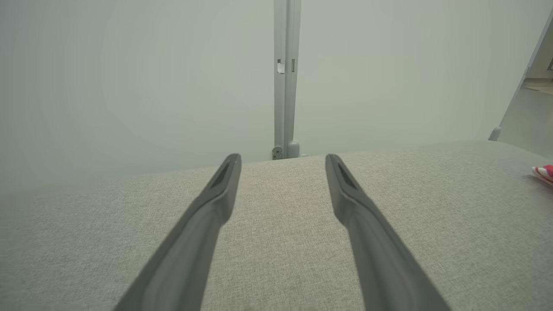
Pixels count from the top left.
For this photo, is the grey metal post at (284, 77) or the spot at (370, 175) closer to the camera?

The spot at (370, 175).

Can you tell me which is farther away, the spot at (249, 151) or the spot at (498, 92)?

The spot at (498, 92).

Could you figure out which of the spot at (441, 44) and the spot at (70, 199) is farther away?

The spot at (441, 44).

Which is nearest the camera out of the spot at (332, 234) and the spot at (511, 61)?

The spot at (332, 234).

